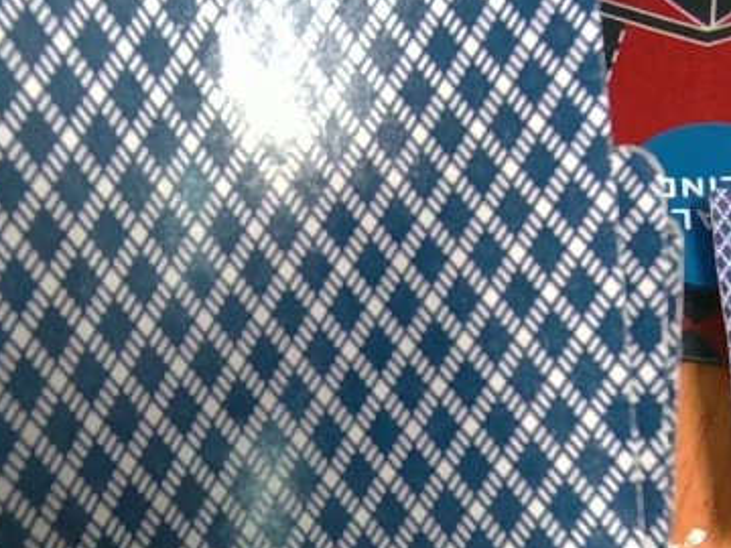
**Question:** Does the spot at (147, 29) appear deeper in the image than the spot at (725, 29)? (yes/no)
**Answer:** No

**Question:** If I'm looking through this camera, how far away is the spot at (218, 110)?
**Answer:** Around 5.6 centimeters.

**Question:** The spot at (723, 151) nearer to the lens than the spot at (325, 510)? (yes/no)
**Answer:** No

**Question:** Say the depth of the spot at (240, 518).
**Answer:** About 5.5 centimeters.

**Question:** How distant is the spot at (218, 110) from the spot at (725, 29)?
**Answer:** Somewhere around 22.1 centimeters.

